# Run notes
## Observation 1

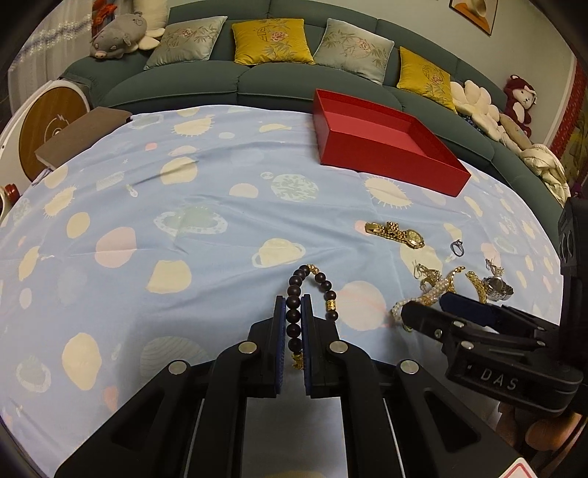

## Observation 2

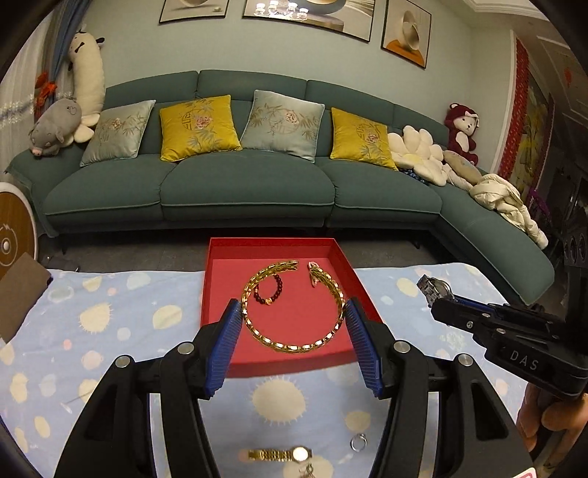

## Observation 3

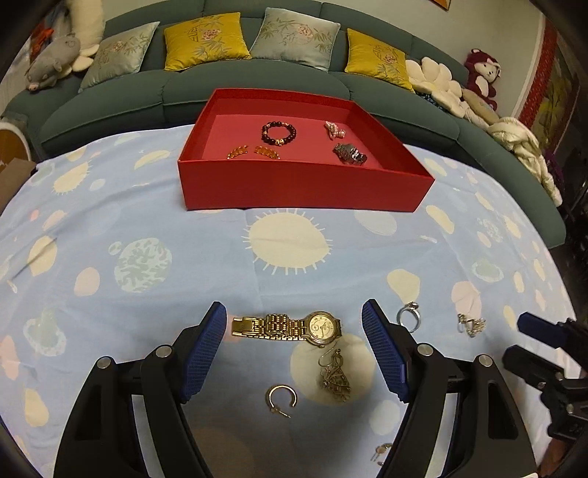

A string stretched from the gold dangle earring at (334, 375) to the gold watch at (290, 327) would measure 4.1 cm.
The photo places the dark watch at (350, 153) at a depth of 26.4 cm.
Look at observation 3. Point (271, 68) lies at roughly 70.4 cm from the camera.
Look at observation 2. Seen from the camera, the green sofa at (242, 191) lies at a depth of 81.3 cm.
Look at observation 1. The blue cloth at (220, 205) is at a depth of 20.5 cm.
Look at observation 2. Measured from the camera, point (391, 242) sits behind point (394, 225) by 26.8 cm.
